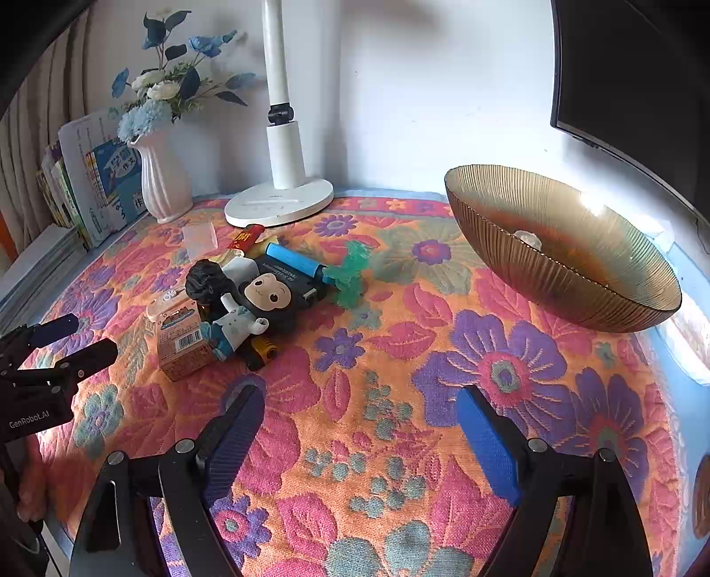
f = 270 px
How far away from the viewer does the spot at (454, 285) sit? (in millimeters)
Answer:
Around 216 millimeters.
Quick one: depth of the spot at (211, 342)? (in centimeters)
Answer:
I'd say 15 centimeters.
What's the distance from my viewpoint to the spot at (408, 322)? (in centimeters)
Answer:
Approximately 19 centimeters.
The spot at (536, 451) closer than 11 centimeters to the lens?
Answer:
yep
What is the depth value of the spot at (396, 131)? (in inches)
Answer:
Roughly 14 inches from the viewpoint.
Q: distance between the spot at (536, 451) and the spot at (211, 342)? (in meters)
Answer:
Best guess: 0.17 meters.
